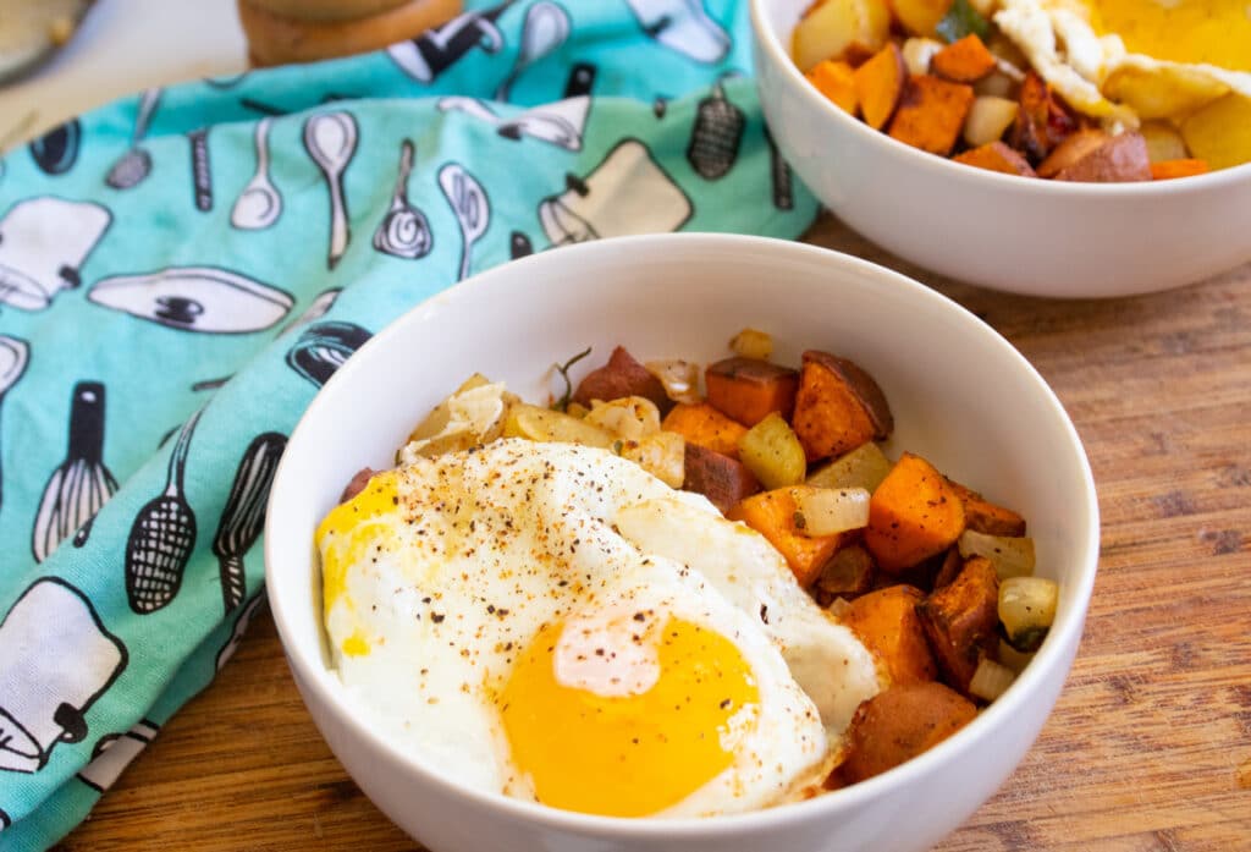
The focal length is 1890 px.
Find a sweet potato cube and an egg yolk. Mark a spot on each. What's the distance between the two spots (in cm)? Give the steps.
Sweet potato cube: at (963, 621), depth ≈ 36.2 cm
Egg yolk: at (628, 726), depth ≈ 33.8 cm
Gap in the image plane ≈ 6.6 cm
Depth gap = 36.2 - 33.8 = 2.4 cm
Straight-line distance = sqrt(gap in the image plane^2 + depth gap^2) = sqrt(6.6^2 + 2.4^2) = 7.0 cm
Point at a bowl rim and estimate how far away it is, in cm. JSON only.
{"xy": [739, 820], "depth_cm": 30.8}
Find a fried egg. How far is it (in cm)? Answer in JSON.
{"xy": [583, 635], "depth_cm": 35.2}
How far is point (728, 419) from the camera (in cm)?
42.2
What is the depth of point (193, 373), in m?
0.48
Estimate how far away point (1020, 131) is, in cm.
46.5
